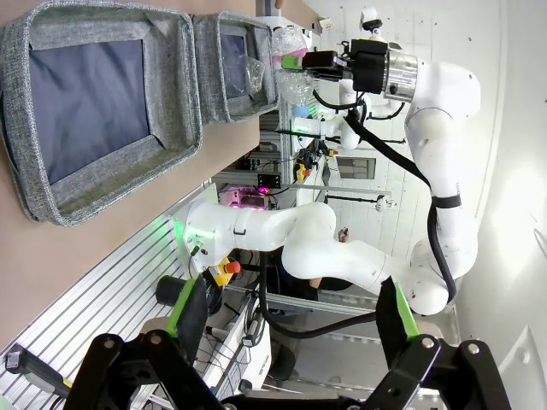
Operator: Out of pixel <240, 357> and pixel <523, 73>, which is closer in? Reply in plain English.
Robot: Pixel <240, 357> is nearer the lens.
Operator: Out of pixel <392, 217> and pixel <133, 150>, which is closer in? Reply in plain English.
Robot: Pixel <133, 150> is nearer the lens.
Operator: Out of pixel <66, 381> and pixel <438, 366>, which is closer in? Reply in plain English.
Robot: Pixel <438, 366> is nearer the lens.
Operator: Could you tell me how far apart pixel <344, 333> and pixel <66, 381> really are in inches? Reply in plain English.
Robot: Approximately 124.2 inches.
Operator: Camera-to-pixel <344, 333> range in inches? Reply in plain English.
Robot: I'd say 124.8 inches.
